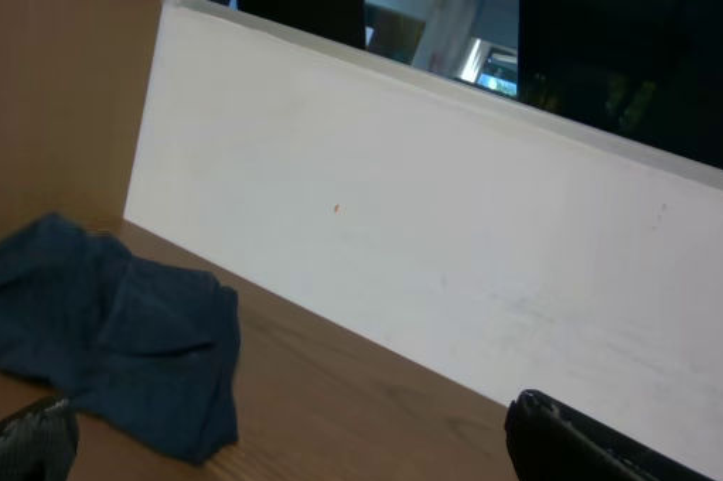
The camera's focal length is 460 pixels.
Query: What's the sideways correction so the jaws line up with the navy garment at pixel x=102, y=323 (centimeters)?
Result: Left by 19.5 centimeters.
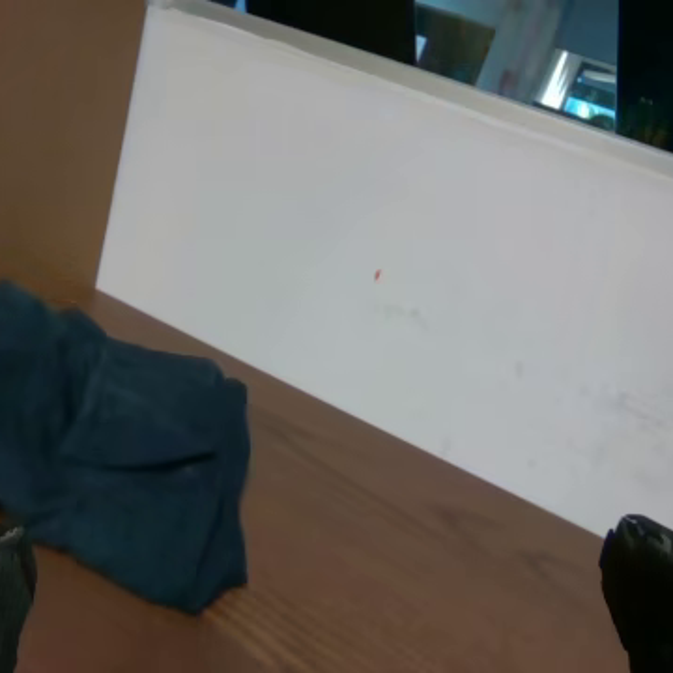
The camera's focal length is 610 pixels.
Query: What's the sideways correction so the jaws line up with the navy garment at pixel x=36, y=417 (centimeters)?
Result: Left by 22.0 centimeters.
